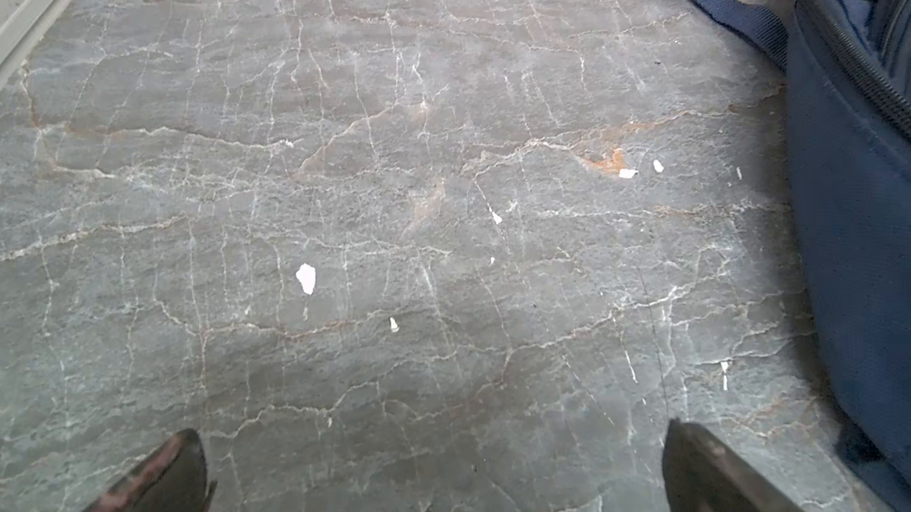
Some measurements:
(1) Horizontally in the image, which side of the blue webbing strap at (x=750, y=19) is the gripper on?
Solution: Left
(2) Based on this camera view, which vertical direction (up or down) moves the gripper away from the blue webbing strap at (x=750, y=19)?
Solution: Down
